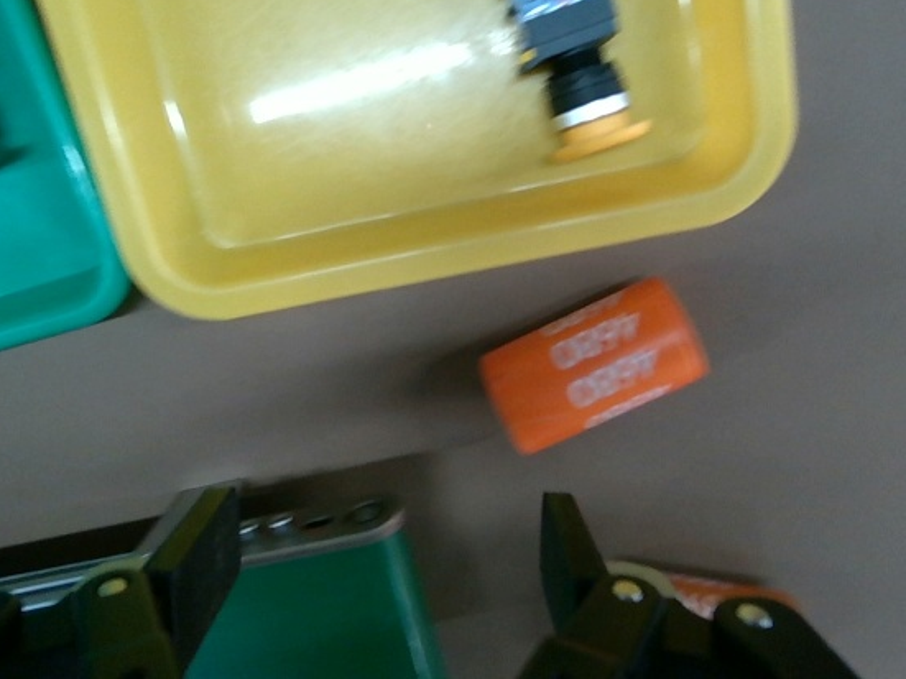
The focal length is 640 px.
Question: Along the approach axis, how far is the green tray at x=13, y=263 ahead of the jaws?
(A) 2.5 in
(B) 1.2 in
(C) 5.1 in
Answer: C

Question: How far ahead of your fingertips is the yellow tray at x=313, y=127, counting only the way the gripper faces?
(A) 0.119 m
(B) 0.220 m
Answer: A

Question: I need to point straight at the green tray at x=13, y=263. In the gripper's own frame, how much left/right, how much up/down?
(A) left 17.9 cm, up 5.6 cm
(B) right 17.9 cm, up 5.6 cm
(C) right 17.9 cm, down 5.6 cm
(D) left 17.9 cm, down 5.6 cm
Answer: A

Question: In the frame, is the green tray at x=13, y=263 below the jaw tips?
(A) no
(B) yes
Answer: A

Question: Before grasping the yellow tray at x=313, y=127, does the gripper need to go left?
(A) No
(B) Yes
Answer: B

